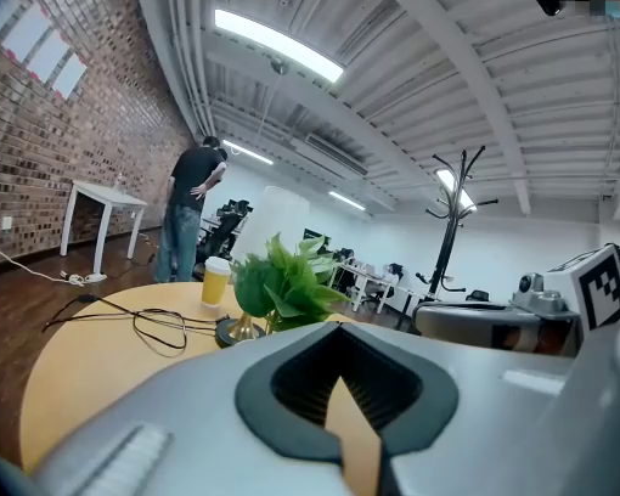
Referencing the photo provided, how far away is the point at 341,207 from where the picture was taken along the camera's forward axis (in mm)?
4973

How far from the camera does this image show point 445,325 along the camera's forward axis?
0.123 metres

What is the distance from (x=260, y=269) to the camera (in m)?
0.243

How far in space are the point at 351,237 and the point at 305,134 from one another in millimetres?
3011

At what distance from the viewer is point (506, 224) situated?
7.397 feet

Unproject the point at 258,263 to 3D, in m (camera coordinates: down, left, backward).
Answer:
(0.021, 0.070, -0.249)

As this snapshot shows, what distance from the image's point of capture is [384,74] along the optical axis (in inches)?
53.56

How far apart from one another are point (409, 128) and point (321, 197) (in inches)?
121.74

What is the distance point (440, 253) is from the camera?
716mm

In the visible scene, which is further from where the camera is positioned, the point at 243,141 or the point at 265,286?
the point at 243,141

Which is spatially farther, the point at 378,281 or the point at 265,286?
the point at 378,281

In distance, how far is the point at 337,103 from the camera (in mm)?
2015

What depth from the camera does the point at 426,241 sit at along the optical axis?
3815 millimetres

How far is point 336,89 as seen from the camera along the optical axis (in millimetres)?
1852

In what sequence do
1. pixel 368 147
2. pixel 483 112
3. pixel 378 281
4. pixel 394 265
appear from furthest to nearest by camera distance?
1. pixel 394 265
2. pixel 378 281
3. pixel 368 147
4. pixel 483 112

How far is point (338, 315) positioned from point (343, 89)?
2.520 m

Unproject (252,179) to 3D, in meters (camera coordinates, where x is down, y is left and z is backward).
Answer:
(-1.791, 1.559, -4.632)

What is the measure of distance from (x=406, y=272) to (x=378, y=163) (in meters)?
2.677

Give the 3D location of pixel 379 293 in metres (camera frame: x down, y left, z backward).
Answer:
(1.085, -1.599, -4.035)

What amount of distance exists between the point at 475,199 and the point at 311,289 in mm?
4452

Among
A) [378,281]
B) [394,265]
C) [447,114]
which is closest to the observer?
[447,114]

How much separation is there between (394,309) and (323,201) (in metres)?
3.377

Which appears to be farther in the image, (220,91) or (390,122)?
(220,91)
